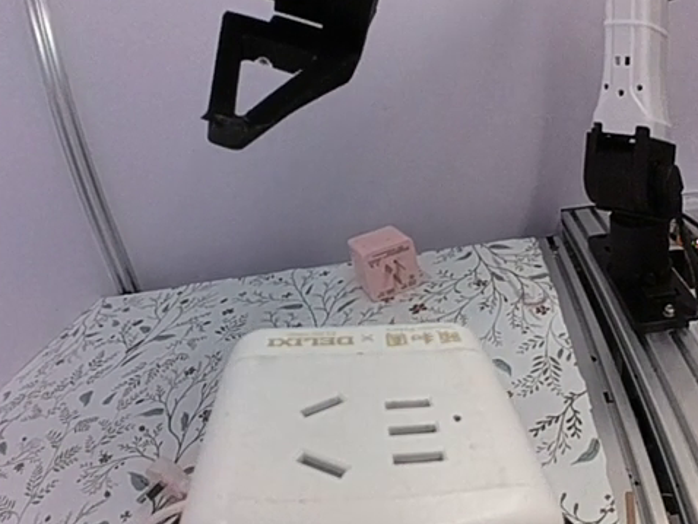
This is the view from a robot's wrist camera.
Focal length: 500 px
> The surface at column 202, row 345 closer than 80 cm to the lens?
yes
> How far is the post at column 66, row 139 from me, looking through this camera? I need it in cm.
I'd estimate 74 cm.
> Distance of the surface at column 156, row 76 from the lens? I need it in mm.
The camera is 681 mm from the surface at column 156, row 76.
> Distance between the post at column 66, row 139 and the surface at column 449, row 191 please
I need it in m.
About 0.63 m.
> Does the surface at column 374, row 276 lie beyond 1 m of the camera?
no
